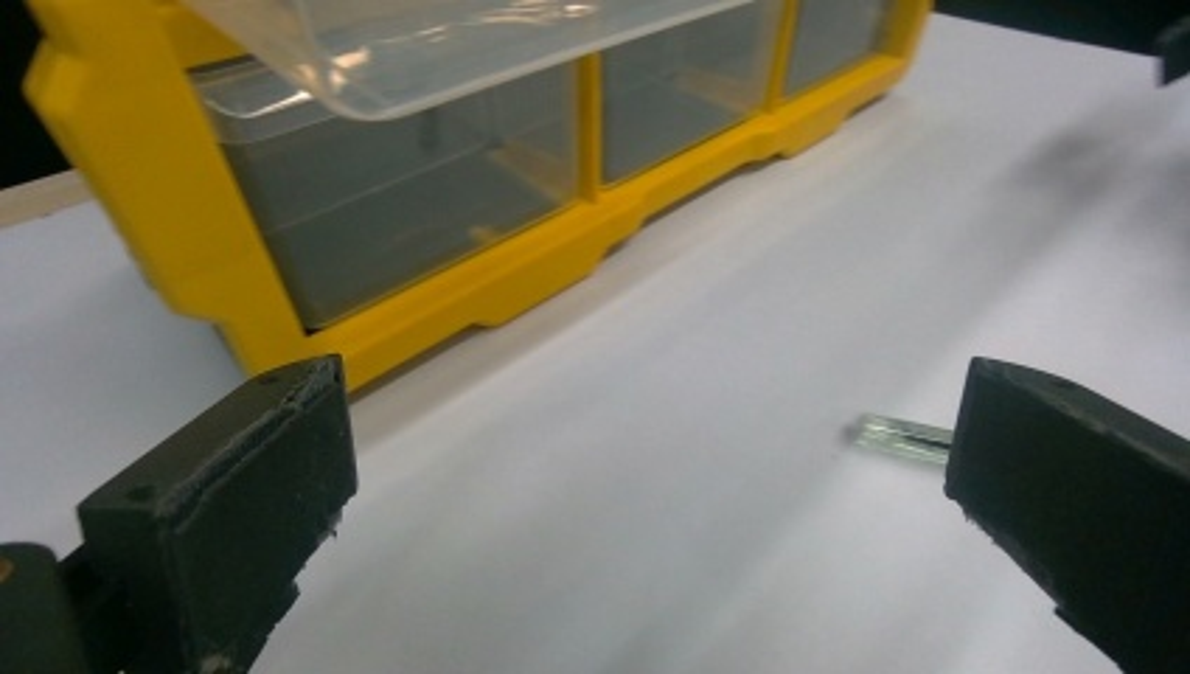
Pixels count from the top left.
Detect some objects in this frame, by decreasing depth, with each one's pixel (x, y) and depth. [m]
- clear plastic drawer: [669, 91]; 0.245 m
- clear glass strip: [882, 433]; 0.188 m
- clear plastic drawer: [349, 214]; 0.172 m
- yellow drawer organizer: [296, 217]; 0.160 m

